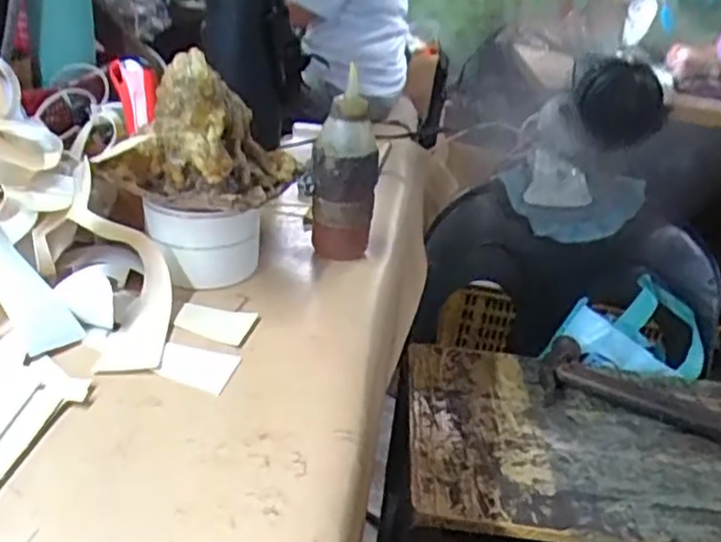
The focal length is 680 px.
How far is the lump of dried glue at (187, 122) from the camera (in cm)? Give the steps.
Endpoints: (164, 70), (295, 178)
True size ≈ 11.9 cm
Size in pixels = √((295 - 164)² + (178 - 70)²) = 170 px
Depth = focal length · true size / size in pixels = 680 · 11.9 / 170 = 47.6 cm
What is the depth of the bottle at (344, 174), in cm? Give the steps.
Endpoints: (352, 62), (347, 260)
True size ≈ 15.6 cm
Size in pixels = √((352 - 347)² + (260 - 62)²) = 198 px
Depth = focal length · true size / size in pixels = 680 · 15.6 / 198 = 53.6 cm
